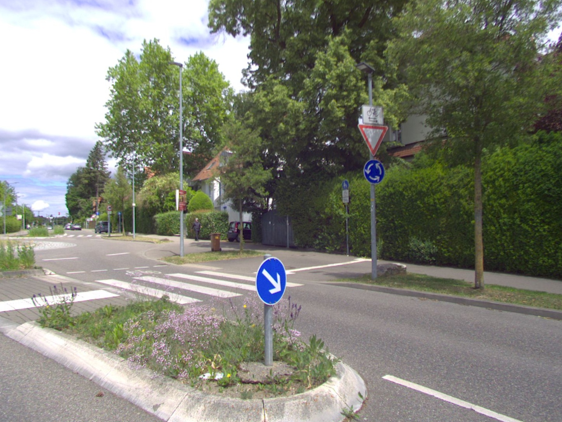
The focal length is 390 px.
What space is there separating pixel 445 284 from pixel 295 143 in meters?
10.7

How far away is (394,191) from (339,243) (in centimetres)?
394

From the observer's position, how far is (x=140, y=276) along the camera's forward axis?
34.5 feet

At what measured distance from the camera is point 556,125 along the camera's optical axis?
454 inches

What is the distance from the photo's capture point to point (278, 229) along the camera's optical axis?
72.2ft

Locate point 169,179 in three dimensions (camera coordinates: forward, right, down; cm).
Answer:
(4255, -1251, -347)

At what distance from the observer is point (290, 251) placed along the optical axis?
770 inches

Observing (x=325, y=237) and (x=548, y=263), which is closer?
(x=548, y=263)

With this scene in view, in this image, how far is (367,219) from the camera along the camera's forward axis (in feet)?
52.3

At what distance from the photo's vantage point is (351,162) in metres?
20.0

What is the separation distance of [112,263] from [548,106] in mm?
13656

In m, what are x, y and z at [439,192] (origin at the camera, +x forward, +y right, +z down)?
(13.19, 5.23, -0.60)

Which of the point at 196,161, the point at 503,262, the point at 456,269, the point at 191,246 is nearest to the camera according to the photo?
the point at 503,262

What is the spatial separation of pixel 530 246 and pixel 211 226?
22.0 m

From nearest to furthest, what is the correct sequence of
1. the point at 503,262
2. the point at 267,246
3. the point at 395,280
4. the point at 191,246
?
the point at 395,280 < the point at 503,262 < the point at 267,246 < the point at 191,246

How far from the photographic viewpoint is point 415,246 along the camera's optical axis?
13828 millimetres

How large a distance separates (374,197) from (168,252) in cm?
1052

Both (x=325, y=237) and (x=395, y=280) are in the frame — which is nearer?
(x=395, y=280)

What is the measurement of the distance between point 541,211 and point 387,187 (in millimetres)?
5439

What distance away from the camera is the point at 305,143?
59.4 ft

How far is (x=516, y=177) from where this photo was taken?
1120cm

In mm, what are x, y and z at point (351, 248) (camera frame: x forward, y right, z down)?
(17036, 3037, 1576)

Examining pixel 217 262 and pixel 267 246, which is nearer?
pixel 217 262
